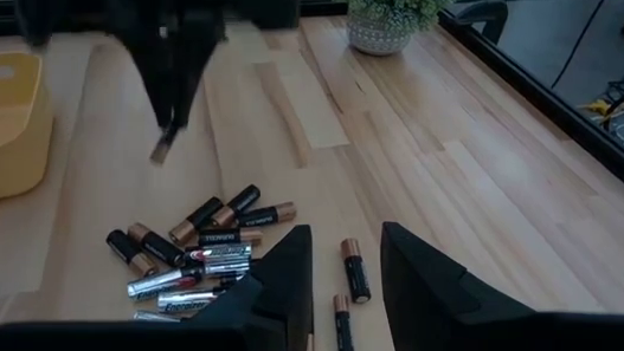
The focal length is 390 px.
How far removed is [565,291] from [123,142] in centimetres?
40.5

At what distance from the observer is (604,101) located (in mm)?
2032

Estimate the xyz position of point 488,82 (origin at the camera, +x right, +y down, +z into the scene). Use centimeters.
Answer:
(23.1, -12.3, 51.1)

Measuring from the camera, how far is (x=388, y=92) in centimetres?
47.5

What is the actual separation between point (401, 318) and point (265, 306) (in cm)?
3.6

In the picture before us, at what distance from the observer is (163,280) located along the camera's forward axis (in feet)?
0.868

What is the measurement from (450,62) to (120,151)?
0.439 meters

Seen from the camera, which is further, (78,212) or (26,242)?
(78,212)

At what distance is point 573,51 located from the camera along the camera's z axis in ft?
7.852

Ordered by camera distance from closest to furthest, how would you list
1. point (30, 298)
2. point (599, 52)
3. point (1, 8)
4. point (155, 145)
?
point (30, 298), point (155, 145), point (1, 8), point (599, 52)

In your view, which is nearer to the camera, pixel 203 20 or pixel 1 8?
pixel 203 20

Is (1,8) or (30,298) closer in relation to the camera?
(30,298)

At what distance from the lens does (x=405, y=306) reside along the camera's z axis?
82mm

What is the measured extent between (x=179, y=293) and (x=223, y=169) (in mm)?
132

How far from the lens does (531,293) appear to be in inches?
11.53

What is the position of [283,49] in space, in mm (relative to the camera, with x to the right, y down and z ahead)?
(-40, -175, 533)

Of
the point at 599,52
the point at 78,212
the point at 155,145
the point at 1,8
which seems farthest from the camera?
the point at 599,52

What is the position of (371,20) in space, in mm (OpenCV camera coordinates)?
(73, -193, 483)

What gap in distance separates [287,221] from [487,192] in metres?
0.192

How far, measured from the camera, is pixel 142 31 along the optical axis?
0.865 feet

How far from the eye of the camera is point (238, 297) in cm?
6.5

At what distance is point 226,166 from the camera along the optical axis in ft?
1.193

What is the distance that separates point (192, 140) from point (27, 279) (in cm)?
18.1
